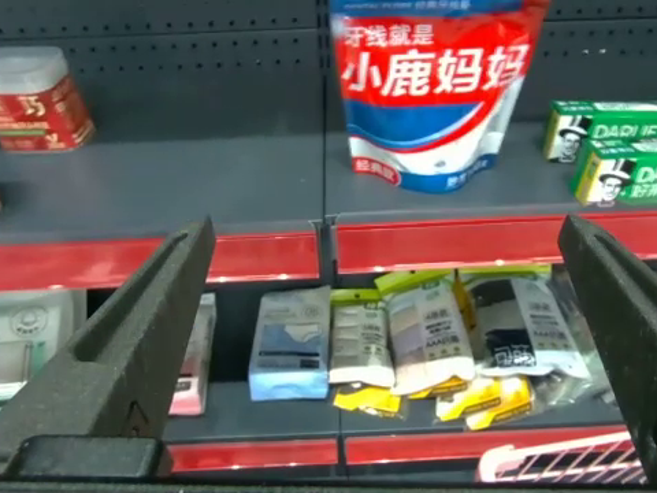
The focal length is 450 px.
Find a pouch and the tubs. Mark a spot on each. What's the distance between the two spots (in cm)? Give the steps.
Pouch: pixel (427, 89), depth ≈ 32.9 cm
Tubs: pixel (23, 96), depth ≈ 40.7 cm
Gap in the image plane ≈ 35.5 cm
Depth gap = 40.7 - 32.9 = 7.8 cm
Total distance = sqrt(gap in the image plane^2 + depth gap^2) = sqrt(35.5^2 + 7.8^2) = 36.3 cm
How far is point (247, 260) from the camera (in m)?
0.358
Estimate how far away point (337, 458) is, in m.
0.679
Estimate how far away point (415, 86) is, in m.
0.327
